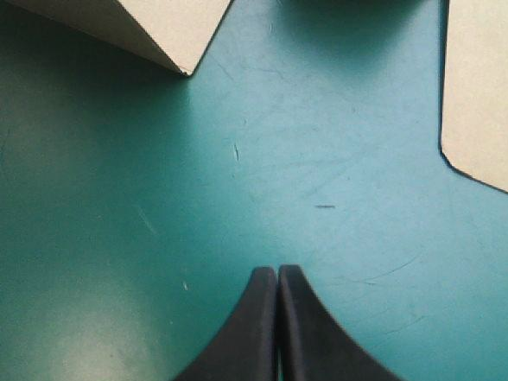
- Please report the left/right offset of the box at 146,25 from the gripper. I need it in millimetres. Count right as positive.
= -50
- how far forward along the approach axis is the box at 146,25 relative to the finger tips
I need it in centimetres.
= 8
